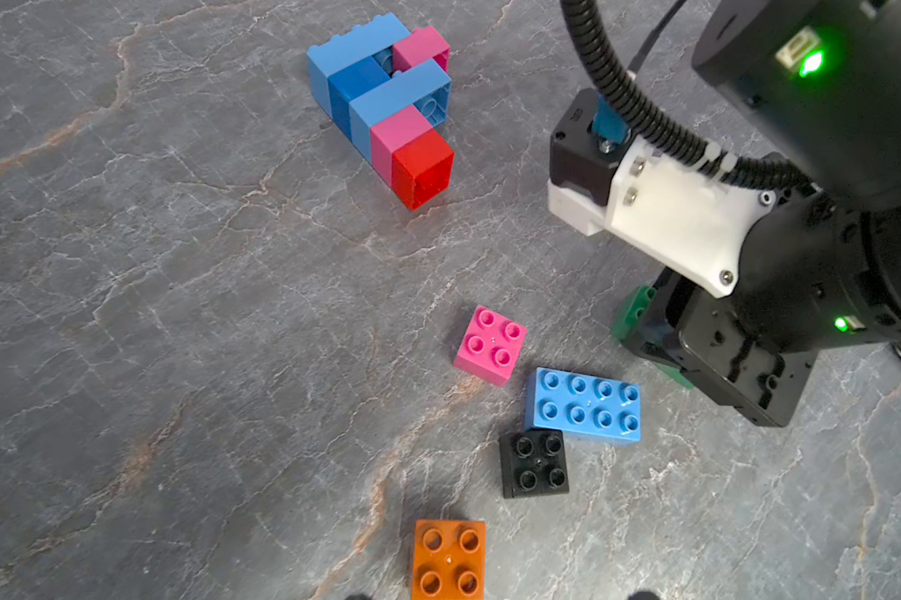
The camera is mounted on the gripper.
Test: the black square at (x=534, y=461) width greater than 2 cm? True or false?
True
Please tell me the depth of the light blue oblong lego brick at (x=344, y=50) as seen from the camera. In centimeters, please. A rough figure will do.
27 cm
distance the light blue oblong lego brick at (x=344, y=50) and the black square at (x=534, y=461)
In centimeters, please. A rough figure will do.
25 cm
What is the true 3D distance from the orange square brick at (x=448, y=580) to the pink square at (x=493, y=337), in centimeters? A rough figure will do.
12 cm
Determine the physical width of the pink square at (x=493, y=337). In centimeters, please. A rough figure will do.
3 cm
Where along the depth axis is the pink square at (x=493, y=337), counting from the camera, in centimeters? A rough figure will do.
26 cm
